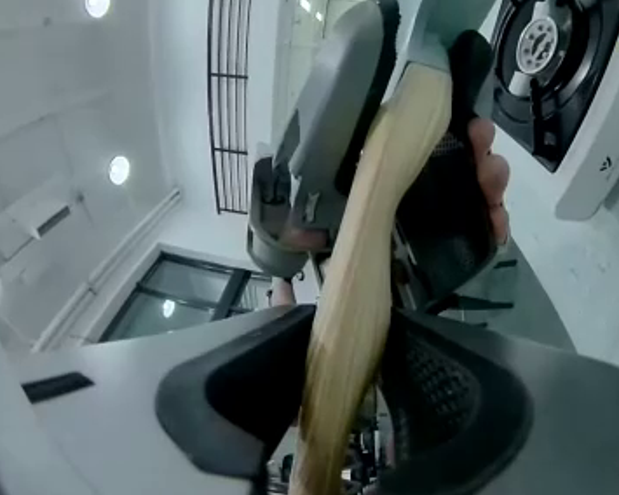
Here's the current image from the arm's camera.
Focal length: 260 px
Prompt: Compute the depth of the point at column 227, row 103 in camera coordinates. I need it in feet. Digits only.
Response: 14

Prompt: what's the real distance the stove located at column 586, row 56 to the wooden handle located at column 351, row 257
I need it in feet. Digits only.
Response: 1

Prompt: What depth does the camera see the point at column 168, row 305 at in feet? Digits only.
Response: 16

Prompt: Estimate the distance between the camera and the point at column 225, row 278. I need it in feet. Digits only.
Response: 18

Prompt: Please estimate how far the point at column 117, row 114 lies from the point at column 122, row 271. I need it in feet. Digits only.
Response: 9

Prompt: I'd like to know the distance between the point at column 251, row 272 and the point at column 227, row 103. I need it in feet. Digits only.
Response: 11

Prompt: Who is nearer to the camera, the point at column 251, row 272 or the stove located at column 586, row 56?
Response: stove located at column 586, row 56

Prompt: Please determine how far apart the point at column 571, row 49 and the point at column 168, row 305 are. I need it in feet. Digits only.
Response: 19

